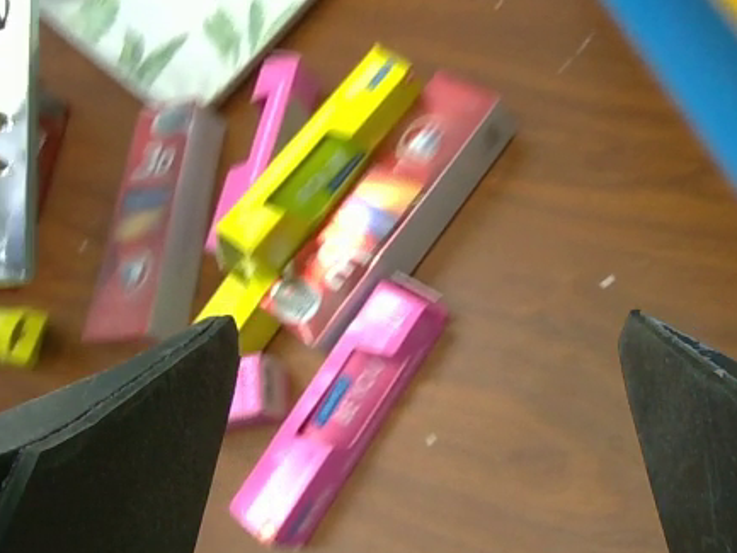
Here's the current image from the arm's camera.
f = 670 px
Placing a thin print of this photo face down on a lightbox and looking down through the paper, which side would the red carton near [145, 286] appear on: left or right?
Right
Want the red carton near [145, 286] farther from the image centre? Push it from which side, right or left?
Right
